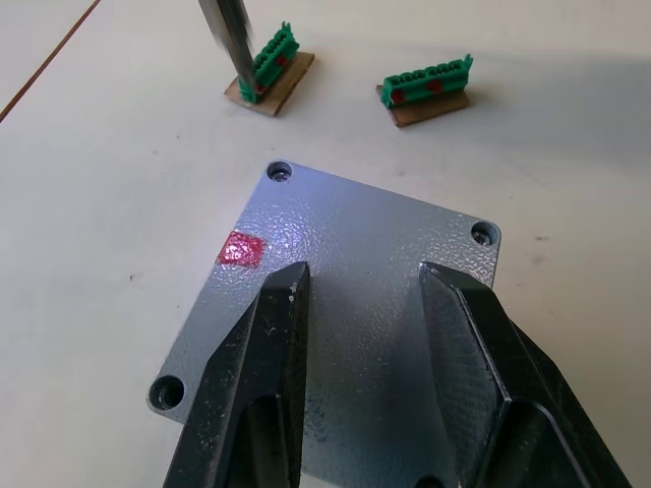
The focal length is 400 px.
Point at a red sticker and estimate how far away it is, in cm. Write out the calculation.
Location: (242, 249)
Endpoints: (224, 245), (261, 256)
Size in the image = sqrt((261 - 224)^2 + (256 - 245)^2) = 39 px
Real size ≈ 1.1 cm
Depth = focal length * real size / size in the image = 400 * 1.1 / 39 = 11.3 cm
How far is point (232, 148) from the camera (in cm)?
19.7
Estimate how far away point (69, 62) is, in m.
0.223
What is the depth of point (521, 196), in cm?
18.7
